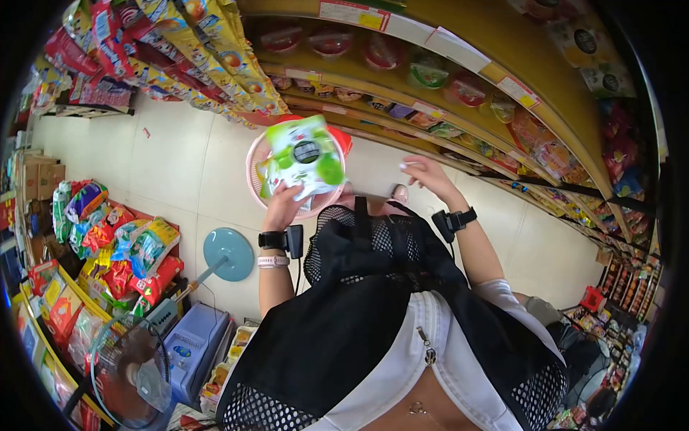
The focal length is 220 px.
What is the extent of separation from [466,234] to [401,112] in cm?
49.4

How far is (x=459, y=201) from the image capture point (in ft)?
1.27

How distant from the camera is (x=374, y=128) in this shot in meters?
1.03

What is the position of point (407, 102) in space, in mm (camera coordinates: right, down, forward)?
(168, -293, 510)

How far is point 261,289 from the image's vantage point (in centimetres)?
39.4

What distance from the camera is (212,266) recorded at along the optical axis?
42.48 inches

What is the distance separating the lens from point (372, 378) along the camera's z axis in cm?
13.6

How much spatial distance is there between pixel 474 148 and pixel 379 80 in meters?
0.51

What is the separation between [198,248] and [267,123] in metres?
1.03

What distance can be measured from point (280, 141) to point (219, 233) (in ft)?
4.04

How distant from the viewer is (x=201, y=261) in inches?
51.63

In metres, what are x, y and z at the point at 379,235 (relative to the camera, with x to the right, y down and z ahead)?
(0.064, 0.037, 0.398)

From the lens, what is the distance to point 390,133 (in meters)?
1.05

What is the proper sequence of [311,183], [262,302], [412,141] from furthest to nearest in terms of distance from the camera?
[412,141]
[311,183]
[262,302]

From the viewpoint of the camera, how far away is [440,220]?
434mm

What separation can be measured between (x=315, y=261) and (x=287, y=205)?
0.13 m

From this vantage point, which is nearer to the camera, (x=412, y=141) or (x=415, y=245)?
(x=415, y=245)

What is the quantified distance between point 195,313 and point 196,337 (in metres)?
0.22

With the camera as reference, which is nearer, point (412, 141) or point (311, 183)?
point (311, 183)

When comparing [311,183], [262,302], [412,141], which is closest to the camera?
[262,302]

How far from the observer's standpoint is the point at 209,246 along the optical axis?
1355 millimetres

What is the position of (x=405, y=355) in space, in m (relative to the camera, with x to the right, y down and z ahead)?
(0.051, 0.114, 0.150)

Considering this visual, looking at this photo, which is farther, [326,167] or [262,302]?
[326,167]
